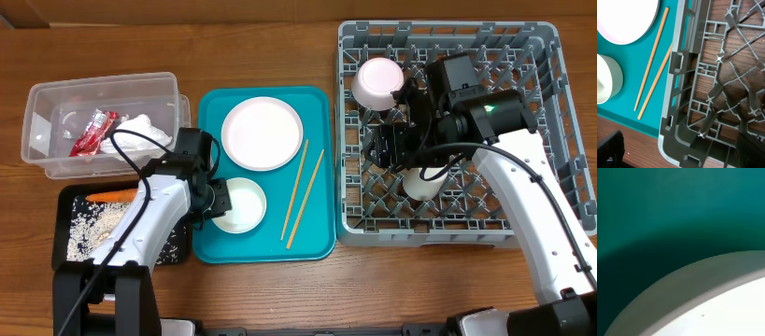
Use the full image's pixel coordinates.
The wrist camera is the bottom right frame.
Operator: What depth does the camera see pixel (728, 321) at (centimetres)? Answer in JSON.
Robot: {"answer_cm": 11.8}
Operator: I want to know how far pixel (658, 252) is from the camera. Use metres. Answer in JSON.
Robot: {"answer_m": 0.114}
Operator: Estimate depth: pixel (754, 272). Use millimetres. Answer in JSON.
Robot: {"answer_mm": 114}
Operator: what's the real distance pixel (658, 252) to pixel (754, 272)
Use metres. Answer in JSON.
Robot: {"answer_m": 0.028}
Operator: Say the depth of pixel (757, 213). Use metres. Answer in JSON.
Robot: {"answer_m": 0.119}
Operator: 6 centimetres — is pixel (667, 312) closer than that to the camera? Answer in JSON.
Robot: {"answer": false}
